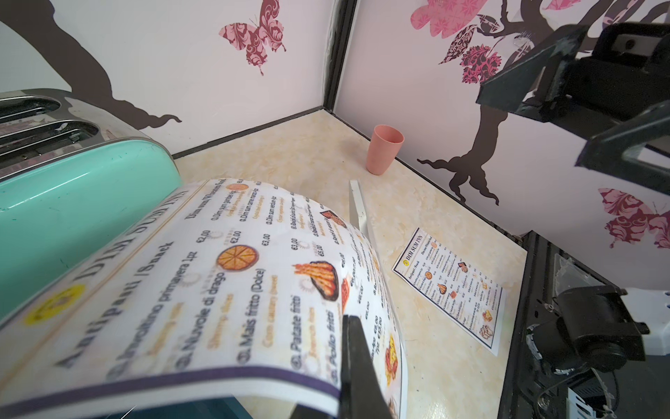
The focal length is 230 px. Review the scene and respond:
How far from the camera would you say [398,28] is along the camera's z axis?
0.62 metres

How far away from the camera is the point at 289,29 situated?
606 millimetres

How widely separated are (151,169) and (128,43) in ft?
0.90

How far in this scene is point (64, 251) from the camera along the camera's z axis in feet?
0.75

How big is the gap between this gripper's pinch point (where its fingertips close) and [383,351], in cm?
3.8

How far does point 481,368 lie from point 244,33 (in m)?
0.76

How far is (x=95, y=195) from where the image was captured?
0.23 m

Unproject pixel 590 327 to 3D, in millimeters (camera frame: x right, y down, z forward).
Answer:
(342, 160, 316)

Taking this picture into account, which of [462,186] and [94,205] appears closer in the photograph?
[94,205]

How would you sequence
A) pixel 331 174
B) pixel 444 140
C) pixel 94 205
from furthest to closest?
pixel 444 140, pixel 331 174, pixel 94 205

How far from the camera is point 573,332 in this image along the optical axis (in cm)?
33.2

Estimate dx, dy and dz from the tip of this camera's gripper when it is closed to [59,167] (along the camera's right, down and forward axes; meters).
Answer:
(-0.250, -0.079, 0.115)

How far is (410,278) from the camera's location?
450mm

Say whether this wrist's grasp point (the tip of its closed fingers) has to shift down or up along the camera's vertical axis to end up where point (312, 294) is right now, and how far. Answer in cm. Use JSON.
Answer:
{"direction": "up", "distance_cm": 2.1}

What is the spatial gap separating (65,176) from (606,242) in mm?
951

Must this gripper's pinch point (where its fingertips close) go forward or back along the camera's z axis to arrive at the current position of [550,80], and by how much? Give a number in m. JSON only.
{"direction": "forward", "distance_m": 0.092}

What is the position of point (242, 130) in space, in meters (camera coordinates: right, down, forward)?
(-0.265, -0.184, 0.654)

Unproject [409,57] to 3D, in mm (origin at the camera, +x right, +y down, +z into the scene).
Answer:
(197, -366, 638)

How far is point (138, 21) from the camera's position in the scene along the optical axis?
38.5 centimetres

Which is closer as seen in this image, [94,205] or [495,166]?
[94,205]

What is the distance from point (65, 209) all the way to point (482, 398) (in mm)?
553

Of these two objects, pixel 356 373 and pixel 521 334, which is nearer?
pixel 356 373

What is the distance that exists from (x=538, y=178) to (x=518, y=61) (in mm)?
539

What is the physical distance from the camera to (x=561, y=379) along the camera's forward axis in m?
0.37

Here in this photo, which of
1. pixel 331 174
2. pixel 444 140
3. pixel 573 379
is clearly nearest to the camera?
pixel 573 379

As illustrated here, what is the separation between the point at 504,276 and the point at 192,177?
69.3 centimetres

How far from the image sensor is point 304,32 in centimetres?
64.5
